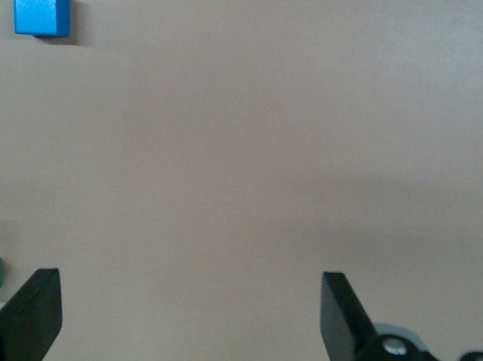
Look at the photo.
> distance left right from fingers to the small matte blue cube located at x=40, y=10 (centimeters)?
left by 19
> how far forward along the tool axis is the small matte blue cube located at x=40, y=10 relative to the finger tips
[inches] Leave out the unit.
14
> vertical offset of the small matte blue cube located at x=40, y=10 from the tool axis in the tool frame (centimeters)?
up by 15
